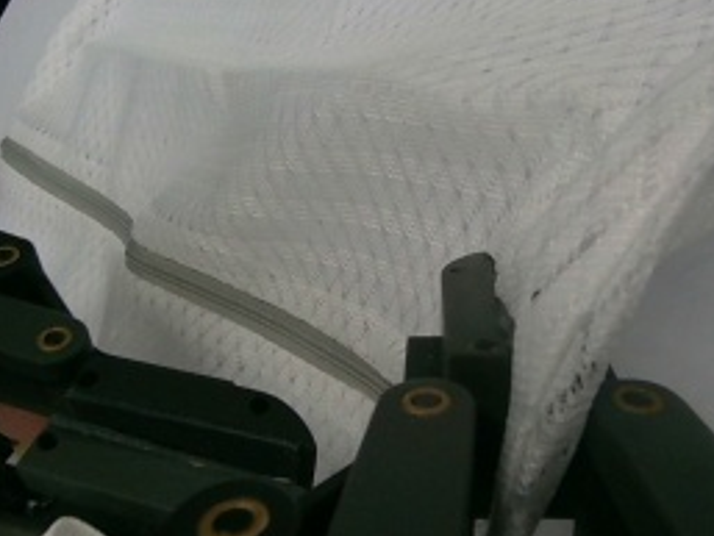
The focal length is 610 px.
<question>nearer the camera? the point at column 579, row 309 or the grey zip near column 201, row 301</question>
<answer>The point at column 579, row 309 is nearer.</answer>
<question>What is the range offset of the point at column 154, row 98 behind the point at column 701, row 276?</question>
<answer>The point at column 154, row 98 sits 15.2 cm further back.</answer>
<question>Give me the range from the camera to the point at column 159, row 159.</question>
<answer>Estimated at 24.9 cm.</answer>
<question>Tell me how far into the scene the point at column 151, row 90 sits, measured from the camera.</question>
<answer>It's roughly 26.9 cm from the lens.</answer>
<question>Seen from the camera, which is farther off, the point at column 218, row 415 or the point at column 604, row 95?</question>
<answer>The point at column 604, row 95 sits farther back.</answer>
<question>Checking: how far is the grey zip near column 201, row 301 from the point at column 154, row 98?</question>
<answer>11.2 cm</answer>
